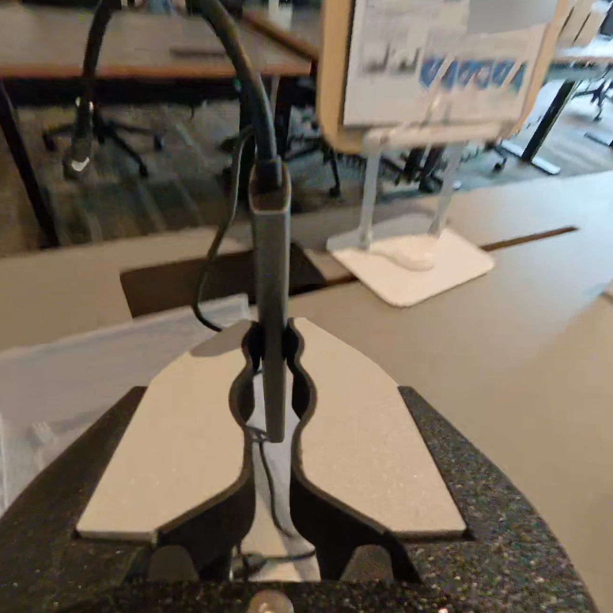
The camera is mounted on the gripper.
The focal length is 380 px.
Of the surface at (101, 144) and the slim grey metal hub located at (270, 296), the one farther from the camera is the surface at (101, 144).
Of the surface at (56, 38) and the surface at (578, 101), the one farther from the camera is the surface at (578, 101).
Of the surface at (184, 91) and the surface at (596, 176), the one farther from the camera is the surface at (184, 91).
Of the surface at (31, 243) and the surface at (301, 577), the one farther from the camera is the surface at (31, 243).
